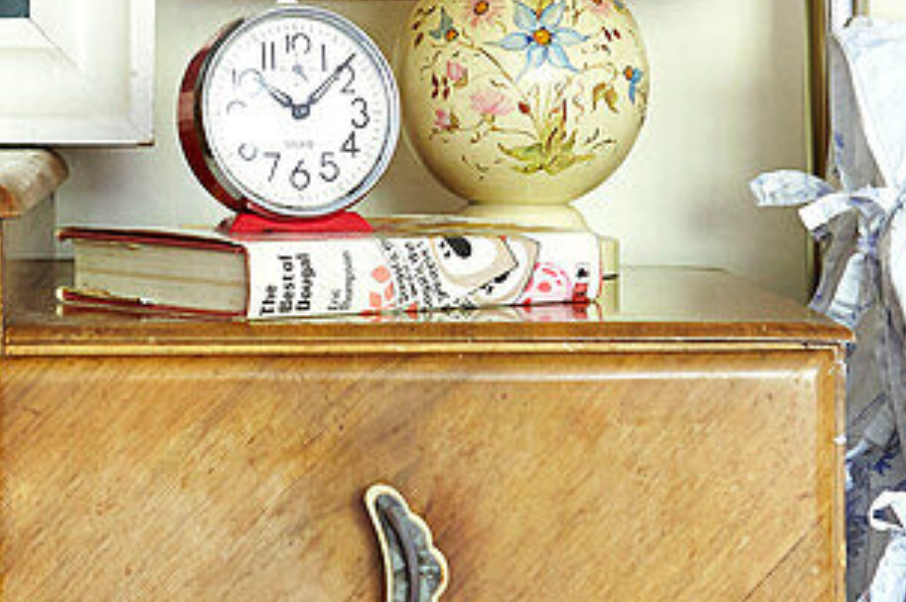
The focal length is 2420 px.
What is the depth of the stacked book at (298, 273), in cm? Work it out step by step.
Edges: (73, 273), (602, 273)
Real size ≈ 28.1 cm
Size in the image = 602 − 73 = 529 px
Distance from the camera = focal length × real size ÷ size in the image = 2420 × 28.1 ÷ 529 = 128.5 cm
